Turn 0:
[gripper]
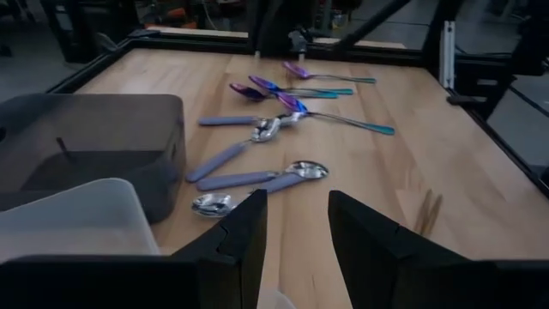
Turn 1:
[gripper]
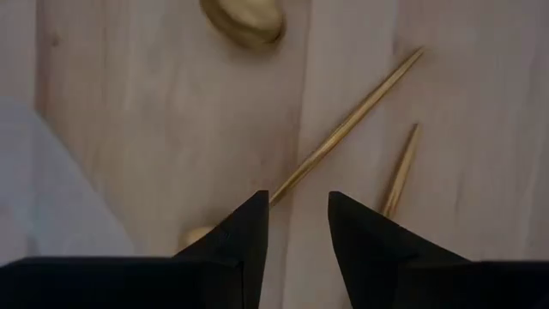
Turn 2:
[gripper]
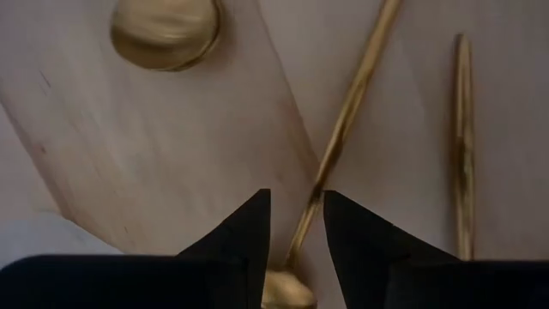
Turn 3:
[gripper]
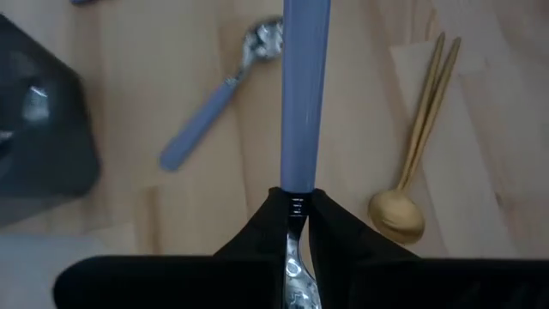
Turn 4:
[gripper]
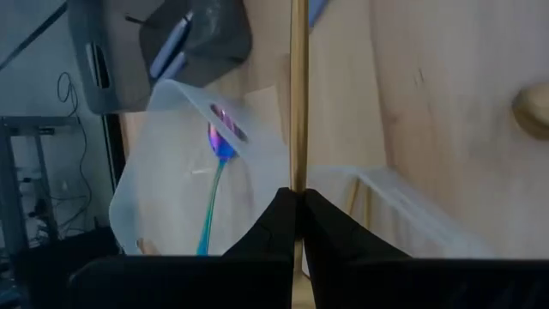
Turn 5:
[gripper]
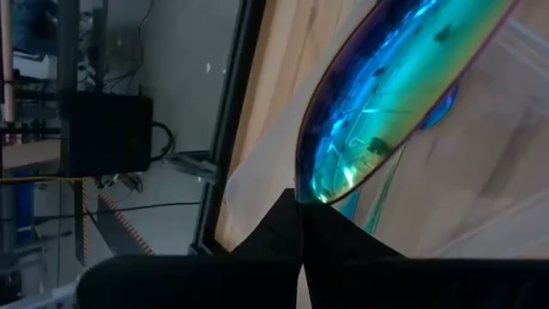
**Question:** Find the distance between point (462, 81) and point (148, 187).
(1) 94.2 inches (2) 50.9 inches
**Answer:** 1

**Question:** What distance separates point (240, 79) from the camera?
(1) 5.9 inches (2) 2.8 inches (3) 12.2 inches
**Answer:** 3

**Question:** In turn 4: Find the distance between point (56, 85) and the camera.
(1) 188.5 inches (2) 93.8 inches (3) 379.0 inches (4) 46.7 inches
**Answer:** 2

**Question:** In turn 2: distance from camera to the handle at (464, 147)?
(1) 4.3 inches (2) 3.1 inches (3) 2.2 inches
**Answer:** 1

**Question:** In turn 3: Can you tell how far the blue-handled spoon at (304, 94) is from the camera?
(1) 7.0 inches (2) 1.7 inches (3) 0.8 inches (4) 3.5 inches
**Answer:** 4

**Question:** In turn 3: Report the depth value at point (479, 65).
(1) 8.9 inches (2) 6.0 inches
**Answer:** 1

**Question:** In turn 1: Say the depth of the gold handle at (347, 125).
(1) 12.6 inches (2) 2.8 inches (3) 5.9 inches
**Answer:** 3

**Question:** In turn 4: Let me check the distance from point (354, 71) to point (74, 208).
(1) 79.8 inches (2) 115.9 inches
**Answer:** 2

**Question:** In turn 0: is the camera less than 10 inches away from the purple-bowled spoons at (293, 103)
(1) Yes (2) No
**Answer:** 2

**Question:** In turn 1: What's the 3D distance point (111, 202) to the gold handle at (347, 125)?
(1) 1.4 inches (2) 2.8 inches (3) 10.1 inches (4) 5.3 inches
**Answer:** 4

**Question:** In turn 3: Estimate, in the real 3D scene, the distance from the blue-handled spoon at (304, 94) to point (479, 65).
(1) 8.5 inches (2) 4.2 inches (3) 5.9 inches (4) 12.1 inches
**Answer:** 1

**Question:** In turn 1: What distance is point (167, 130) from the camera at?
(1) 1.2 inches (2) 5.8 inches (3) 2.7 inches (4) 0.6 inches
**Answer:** 2

